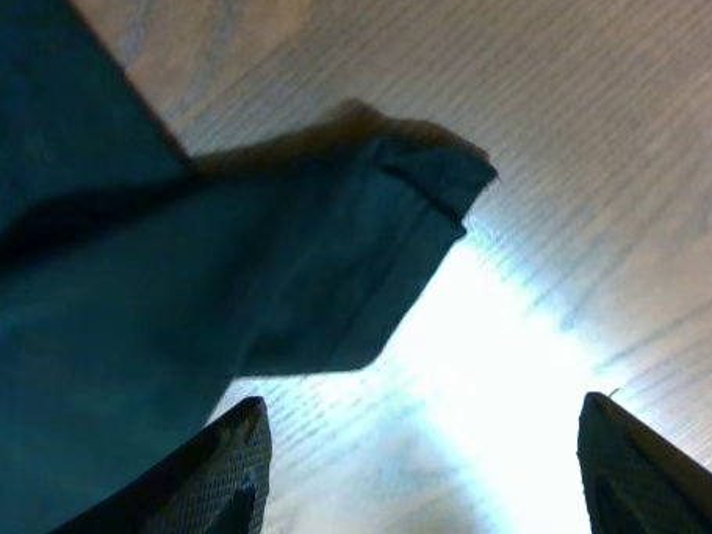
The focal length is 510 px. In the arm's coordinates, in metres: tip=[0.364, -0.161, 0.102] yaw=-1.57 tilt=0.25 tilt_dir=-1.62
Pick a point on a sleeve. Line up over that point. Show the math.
Sleeve: at (379, 238)
Going straight down, the gripper lands at: (350, 218)
Gap right in the image: about 0.011 m
Gap up in the image: about -0.010 m
Image right, in the arm's axes = (cos(yaw), sin(yaw)) = (cos(-1.57), sin(-1.57)) = (0.001, -1.000)
Image up, in the arm's axes = (-sin(yaw), cos(yaw)) = (1.000, 0.001)
Move = gap right * image right + gap up * image up = 0.011 * (0.001, -1.000) + (-0.010) * (1.000, 0.001) = (-0.010, -0.011) m
Goal = tip + move = (0.364, -0.161) + (-0.010, -0.011) = (0.354, -0.172) m
Length of the move = sqrt((-0.010)^2 + (-0.011)^2) = 0.015 m
Already lined up (within 0.02 m)? 0.015 < 0.02, so yes
